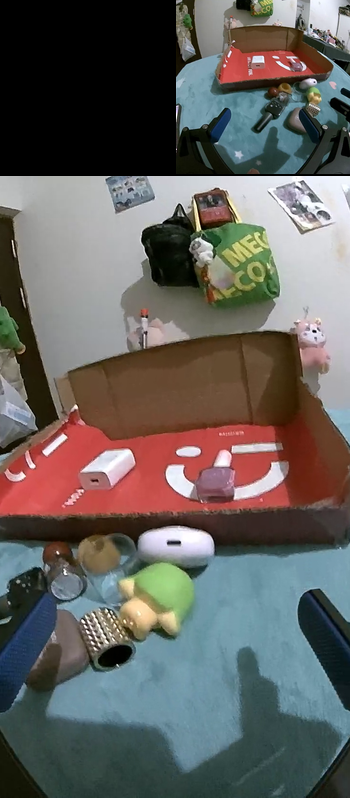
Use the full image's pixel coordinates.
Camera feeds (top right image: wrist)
- shallower of the grey-pink case located at 295,122 and the brown ball located at 273,92: The grey-pink case.
- the green turtle toy located at 314,95 distance to camera: 0.17 m.
- d(the grey-pink case located at 295,122, the white earbud case located at 308,82): 0.10 m.
- the studded silver cylinder located at 313,109 depth value: 0.15 m.
- depth reading for the black toy microphone located at 271,112: 0.15 m.
- line length the red floor located at 233,75 to the brown ball located at 273,92: 0.13 m.
- viewer distance to the red floor located at 233,75: 0.23 m.
